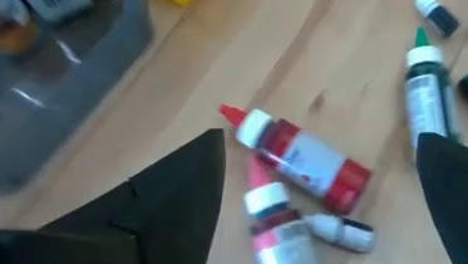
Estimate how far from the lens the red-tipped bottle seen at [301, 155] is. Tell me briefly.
Its depth is about 27.6 cm.

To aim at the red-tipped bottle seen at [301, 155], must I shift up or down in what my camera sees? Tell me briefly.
Down in the wrist-cam view.

